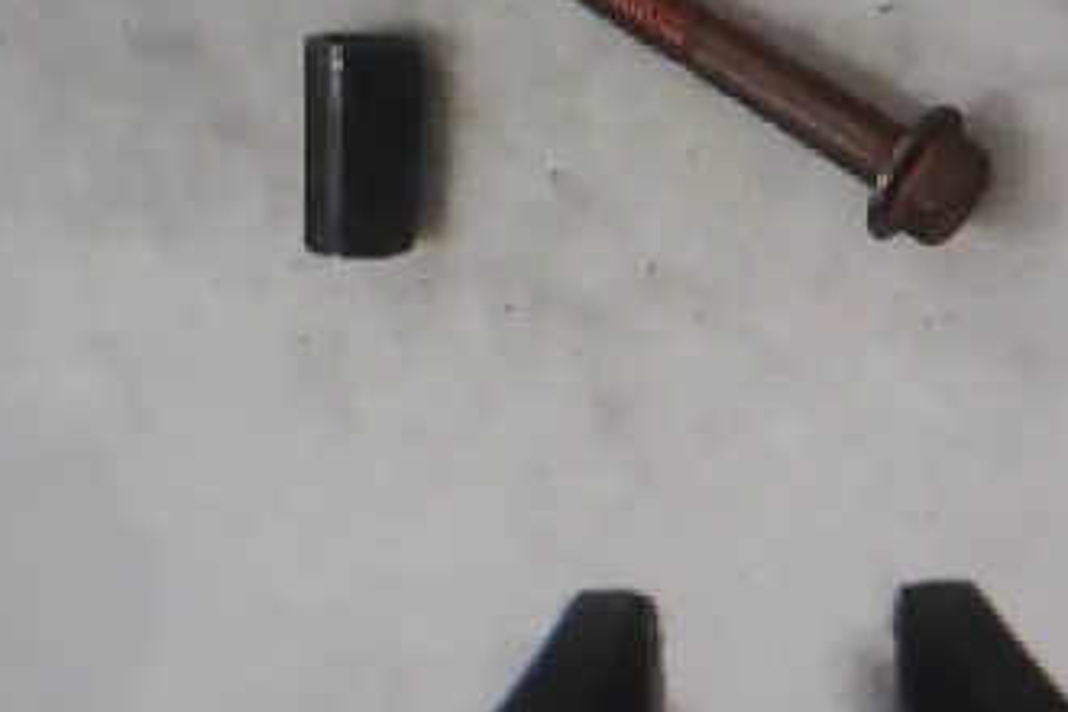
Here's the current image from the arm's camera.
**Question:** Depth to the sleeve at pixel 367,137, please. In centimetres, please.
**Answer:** 25.1

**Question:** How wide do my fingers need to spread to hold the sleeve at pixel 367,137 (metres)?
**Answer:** 0.020

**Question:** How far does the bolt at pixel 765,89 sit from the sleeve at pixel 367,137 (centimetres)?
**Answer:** 6.9

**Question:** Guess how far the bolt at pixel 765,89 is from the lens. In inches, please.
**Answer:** 8.8

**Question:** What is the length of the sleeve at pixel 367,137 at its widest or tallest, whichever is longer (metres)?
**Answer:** 0.036

